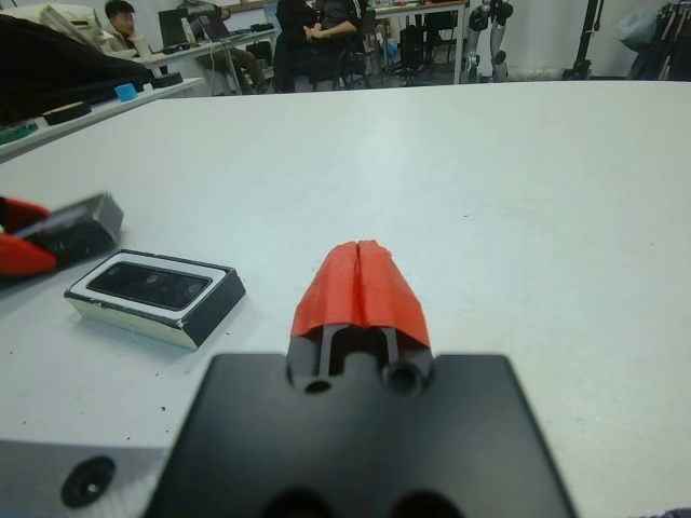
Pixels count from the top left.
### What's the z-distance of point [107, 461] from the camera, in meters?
Approx. 0.138 meters.

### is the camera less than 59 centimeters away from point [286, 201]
Yes.

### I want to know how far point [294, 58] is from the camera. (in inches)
Approx. 108.2 inches.

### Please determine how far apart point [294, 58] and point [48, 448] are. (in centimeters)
Approx. 328.5 centimeters.

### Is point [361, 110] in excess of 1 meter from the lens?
No.

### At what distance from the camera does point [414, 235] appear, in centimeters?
Approx. 23.9 centimeters.

